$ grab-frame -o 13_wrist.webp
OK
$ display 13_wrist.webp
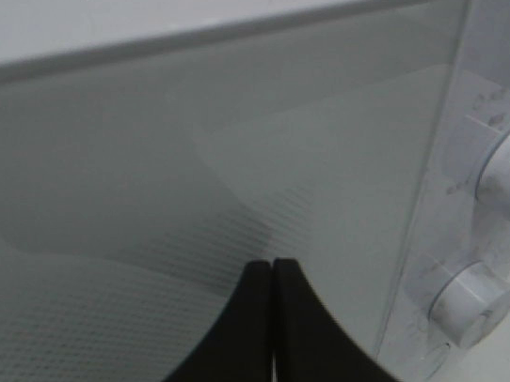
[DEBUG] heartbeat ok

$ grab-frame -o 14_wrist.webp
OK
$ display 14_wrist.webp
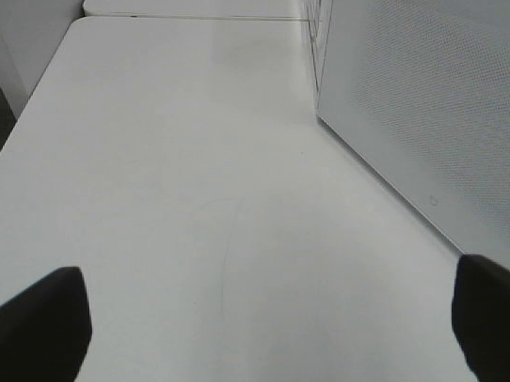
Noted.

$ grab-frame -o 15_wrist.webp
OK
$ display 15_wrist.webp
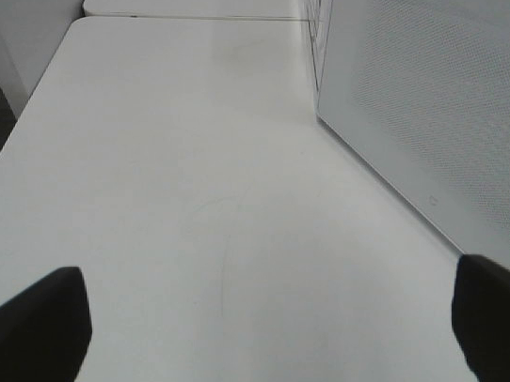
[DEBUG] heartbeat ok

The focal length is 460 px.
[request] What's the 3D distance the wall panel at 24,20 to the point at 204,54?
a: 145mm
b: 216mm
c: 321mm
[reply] b
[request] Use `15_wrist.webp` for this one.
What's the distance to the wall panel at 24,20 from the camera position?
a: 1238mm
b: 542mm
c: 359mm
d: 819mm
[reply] b
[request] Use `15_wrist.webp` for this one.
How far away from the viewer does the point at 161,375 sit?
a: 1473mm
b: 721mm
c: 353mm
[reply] c
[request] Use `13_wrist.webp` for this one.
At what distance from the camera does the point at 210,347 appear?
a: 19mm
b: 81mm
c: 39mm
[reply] b
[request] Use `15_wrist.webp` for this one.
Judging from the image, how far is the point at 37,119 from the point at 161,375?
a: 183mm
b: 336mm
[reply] b
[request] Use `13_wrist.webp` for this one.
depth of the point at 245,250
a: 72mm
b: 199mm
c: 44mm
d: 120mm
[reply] d
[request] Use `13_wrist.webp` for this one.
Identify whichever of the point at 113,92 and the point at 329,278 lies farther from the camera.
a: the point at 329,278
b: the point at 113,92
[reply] a
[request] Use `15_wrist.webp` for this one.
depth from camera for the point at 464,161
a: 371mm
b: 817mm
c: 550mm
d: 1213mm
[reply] a
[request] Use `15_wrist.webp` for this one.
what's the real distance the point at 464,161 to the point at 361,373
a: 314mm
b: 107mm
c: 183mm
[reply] c
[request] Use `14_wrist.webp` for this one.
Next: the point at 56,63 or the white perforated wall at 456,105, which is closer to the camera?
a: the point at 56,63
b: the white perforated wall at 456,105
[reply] b
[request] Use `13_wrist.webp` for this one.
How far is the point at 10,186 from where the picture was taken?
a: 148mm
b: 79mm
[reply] b
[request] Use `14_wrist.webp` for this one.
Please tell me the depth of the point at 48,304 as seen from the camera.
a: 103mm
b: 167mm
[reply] a
